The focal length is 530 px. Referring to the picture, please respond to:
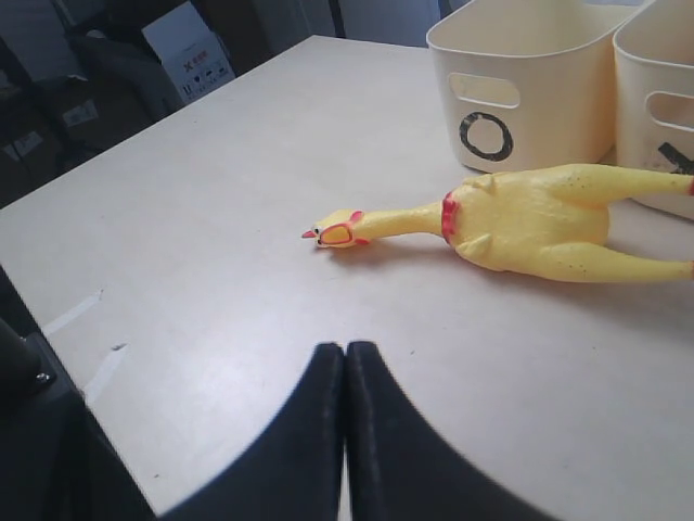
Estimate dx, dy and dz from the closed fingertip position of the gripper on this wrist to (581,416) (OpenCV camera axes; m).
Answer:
(0.155, 0.084, 0.231)

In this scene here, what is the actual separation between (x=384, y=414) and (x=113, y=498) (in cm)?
40.0

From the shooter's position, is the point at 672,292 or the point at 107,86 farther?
the point at 107,86

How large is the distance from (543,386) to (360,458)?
1.100 feet

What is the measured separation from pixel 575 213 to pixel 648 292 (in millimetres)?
83

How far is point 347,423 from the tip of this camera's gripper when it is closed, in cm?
2.4

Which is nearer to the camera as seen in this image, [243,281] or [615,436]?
[615,436]

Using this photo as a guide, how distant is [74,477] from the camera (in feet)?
1.459

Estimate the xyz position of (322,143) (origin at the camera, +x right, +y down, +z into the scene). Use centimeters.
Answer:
(-3.2, -13.2, 74.6)

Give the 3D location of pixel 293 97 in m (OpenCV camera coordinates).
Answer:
(-0.088, -0.239, 0.908)

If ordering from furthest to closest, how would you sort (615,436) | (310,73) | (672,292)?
(310,73), (672,292), (615,436)

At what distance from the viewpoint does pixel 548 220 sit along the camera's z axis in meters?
0.417

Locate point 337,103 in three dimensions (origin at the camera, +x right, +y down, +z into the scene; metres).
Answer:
(-0.012, -0.211, 0.839)

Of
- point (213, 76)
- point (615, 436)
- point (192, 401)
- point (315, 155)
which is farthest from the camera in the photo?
point (213, 76)

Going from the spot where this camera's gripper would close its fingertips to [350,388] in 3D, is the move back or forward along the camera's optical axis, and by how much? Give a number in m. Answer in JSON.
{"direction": "back", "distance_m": 0.025}

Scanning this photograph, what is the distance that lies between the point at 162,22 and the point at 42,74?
803 mm

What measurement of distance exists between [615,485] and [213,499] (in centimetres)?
32.6

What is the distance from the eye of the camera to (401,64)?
2.917 feet

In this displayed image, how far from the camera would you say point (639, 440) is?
331mm

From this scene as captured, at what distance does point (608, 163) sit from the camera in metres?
0.537

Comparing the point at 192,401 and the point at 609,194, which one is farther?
the point at 192,401

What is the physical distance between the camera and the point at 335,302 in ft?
1.619

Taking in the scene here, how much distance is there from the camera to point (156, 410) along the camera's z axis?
45.2cm

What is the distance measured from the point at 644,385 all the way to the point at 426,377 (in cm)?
14.5

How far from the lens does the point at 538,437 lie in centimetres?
34.8

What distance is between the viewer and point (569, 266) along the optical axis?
0.404 metres

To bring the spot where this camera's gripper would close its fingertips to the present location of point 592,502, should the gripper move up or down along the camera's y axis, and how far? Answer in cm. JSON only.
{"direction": "down", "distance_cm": 12.0}
